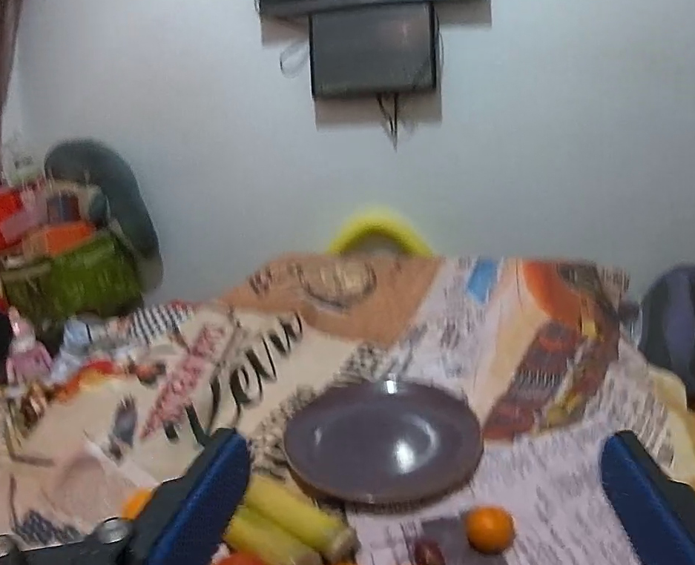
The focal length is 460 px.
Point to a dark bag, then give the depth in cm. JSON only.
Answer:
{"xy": [678, 328], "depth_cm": 118.6}

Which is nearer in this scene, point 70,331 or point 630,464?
point 630,464

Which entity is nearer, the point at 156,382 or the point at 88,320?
the point at 156,382

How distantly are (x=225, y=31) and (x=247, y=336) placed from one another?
1282 mm

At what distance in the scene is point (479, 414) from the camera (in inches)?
17.98

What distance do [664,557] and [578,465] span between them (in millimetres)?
352

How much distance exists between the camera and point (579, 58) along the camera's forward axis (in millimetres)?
1219

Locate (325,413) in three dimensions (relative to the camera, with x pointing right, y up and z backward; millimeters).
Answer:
(-25, -138, -475)

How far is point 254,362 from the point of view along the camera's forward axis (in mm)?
576

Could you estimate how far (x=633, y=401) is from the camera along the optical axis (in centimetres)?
42.4

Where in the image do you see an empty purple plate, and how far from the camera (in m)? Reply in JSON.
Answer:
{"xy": [385, 443], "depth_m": 0.431}

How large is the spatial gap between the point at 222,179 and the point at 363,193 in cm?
53.0

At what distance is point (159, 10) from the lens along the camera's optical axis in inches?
56.74

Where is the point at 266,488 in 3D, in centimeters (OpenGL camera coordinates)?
(-7.3, -16.9, -35.4)

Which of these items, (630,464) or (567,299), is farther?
(567,299)

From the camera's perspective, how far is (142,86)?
1556mm

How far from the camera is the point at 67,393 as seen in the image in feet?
1.70

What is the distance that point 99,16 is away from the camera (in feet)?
4.88

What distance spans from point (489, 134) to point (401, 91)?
1.039ft
